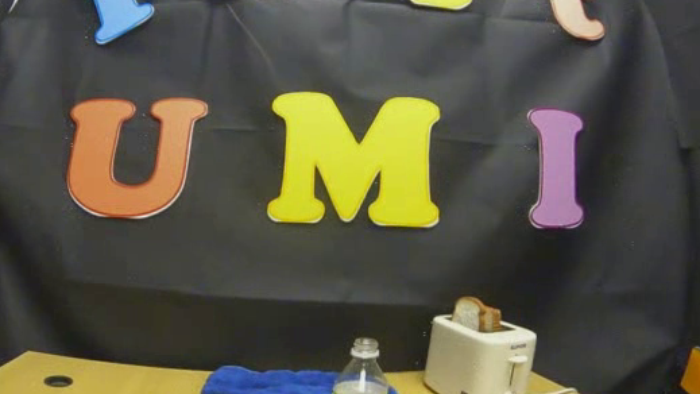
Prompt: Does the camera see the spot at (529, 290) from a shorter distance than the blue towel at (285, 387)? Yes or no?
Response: no

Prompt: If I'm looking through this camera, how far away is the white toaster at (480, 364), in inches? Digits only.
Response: 23.2

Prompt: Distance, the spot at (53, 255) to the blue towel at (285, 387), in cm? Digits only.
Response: 54.6

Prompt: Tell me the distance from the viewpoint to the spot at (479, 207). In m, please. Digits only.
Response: 0.834

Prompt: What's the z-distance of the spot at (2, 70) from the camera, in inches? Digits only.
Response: 29.1

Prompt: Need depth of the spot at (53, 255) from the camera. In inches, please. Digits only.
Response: 27.7

